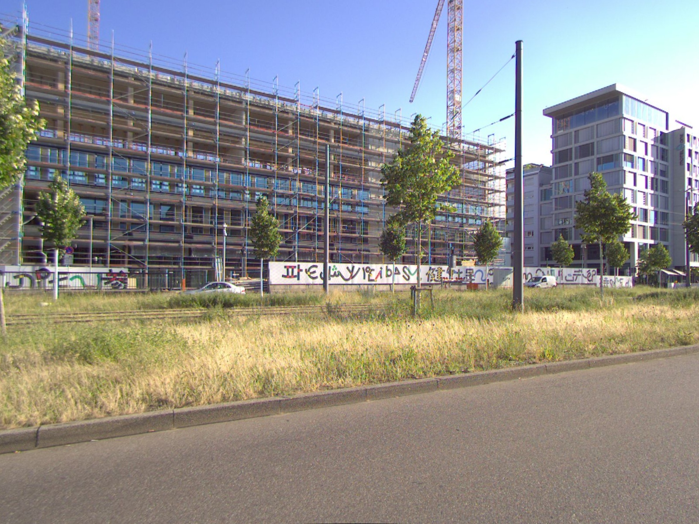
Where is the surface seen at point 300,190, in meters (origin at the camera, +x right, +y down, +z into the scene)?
(-5.47, -7.77, 48.69)

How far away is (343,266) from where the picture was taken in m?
44.7

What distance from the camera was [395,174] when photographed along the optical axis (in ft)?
44.0

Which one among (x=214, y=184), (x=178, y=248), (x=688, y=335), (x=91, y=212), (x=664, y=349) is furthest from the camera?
(x=214, y=184)

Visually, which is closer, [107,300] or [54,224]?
[107,300]

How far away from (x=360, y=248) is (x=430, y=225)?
13.3 m

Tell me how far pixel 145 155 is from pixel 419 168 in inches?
1415

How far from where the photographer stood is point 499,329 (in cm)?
880

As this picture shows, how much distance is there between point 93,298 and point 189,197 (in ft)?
83.2

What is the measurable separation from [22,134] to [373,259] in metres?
39.3

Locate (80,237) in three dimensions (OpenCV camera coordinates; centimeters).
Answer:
(-2410, -213, 3892)

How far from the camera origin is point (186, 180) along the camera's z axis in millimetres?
43434

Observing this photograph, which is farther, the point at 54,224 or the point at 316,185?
the point at 316,185

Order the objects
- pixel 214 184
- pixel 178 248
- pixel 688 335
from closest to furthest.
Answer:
1. pixel 688 335
2. pixel 178 248
3. pixel 214 184

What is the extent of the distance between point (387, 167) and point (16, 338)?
960 cm

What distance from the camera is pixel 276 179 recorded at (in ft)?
156

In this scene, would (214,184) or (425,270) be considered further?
(425,270)

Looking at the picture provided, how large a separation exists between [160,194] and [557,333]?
39.3 m

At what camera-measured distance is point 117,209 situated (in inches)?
1579

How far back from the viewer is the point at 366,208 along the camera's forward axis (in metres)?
54.5

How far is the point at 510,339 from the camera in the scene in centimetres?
712

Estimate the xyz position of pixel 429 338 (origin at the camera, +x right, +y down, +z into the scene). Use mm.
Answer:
(1356, 1236, 7245)

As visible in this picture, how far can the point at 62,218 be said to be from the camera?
20.3 m
